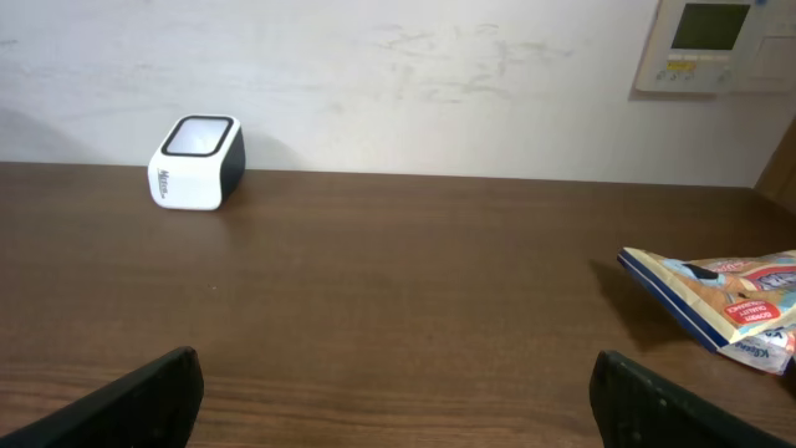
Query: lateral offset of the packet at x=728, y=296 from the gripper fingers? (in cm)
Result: 23.0 centimetres to the right
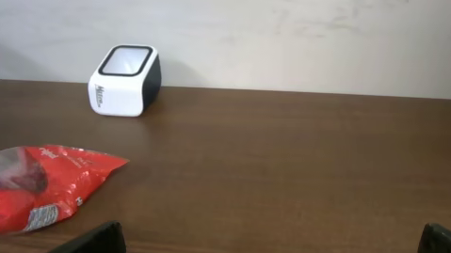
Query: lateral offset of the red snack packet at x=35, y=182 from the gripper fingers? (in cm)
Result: 24.1 centimetres to the left
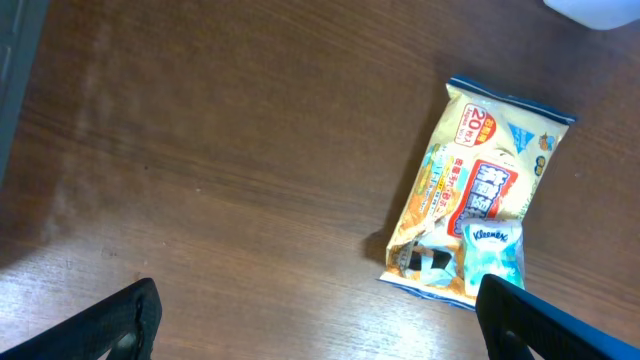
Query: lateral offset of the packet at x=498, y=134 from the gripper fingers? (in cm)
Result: 17.4 centimetres to the right
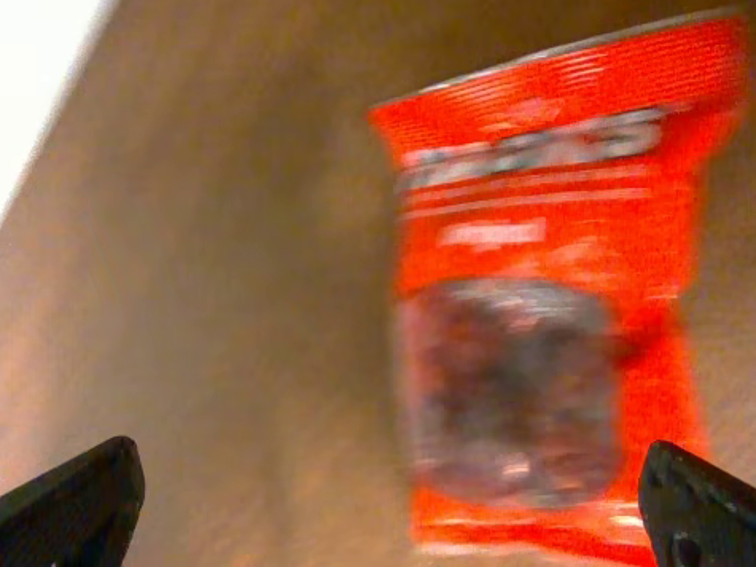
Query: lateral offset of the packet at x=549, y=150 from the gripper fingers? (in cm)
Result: 5.8 centimetres to the right
